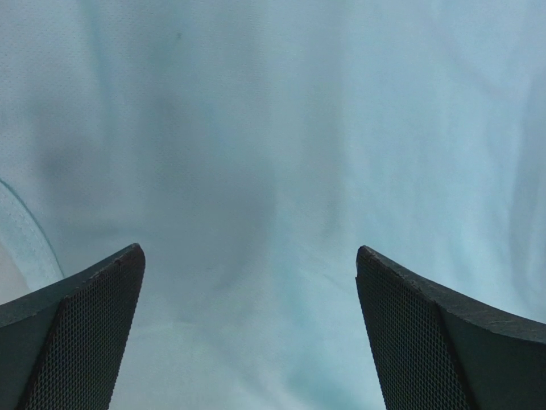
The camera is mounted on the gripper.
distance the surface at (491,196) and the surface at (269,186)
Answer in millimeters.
165

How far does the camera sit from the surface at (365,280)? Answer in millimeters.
139

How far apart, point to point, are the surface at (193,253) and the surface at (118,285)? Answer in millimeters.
67

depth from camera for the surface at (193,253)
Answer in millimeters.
183

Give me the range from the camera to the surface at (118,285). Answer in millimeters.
117

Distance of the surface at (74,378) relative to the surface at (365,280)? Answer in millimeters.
99

